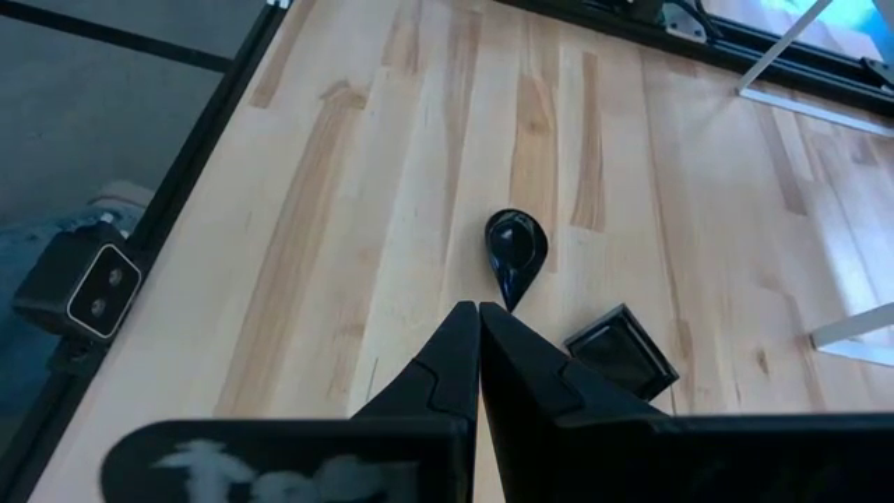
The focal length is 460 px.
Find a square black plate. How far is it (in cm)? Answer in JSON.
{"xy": [612, 347], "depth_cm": 31.7}
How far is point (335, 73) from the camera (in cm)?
40.2
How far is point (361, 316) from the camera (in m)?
0.301
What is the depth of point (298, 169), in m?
0.345
